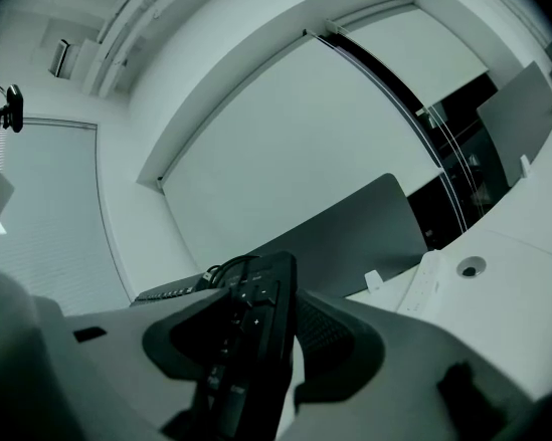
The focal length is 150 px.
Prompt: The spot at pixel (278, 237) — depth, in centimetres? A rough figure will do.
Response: 46 centimetres

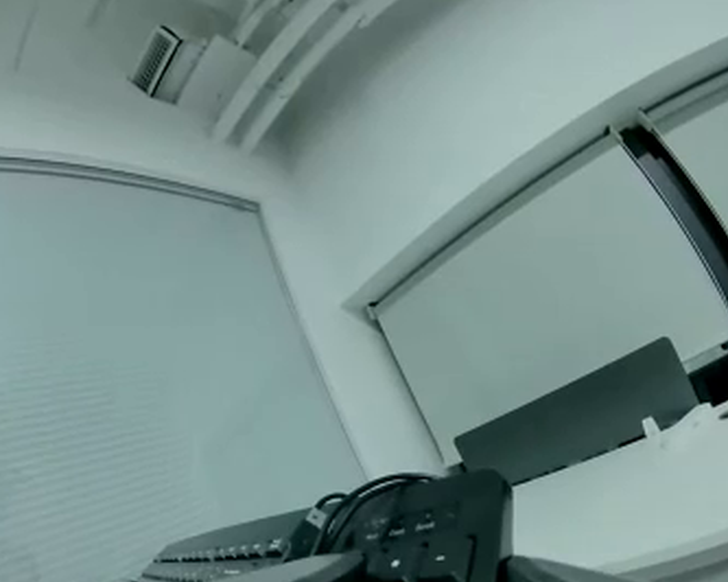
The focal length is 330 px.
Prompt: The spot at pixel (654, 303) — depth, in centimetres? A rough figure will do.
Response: 41 centimetres

